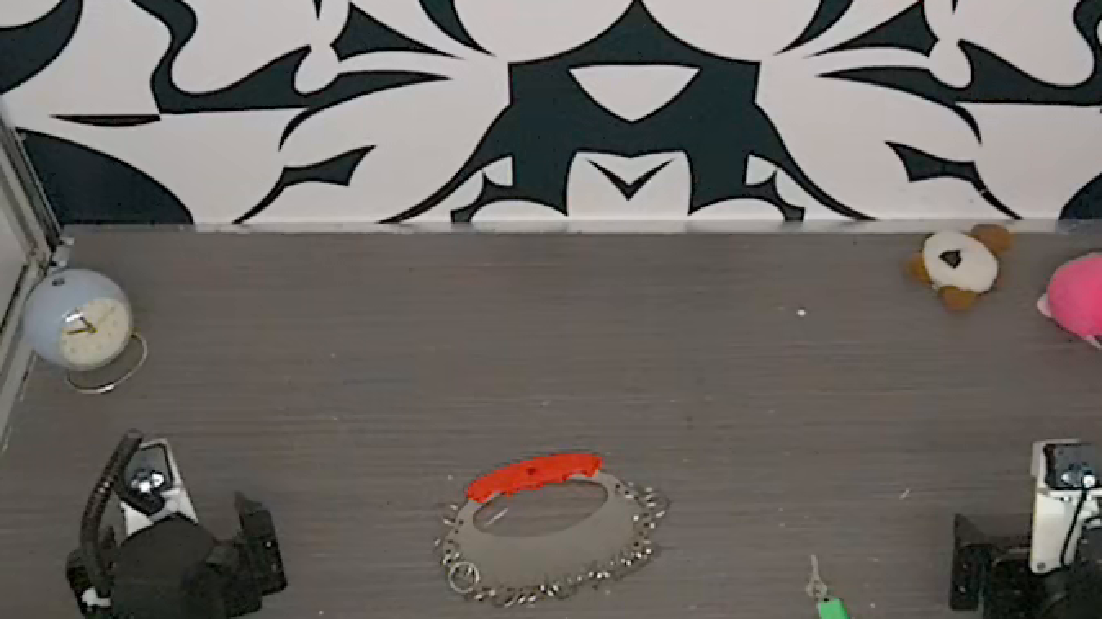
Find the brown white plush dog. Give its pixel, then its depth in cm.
(958, 268), 118.2 cm
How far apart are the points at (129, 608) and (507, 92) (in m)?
0.63
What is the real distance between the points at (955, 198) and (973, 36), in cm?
19.8
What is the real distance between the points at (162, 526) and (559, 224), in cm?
61.5
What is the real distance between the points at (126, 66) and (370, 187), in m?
0.25
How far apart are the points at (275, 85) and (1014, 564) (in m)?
0.77
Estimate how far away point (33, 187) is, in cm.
122.9
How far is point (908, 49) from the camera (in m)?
1.14
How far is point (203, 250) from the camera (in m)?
1.30
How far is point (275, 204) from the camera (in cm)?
127.4
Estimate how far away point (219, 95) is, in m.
1.17
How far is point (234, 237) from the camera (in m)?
1.27
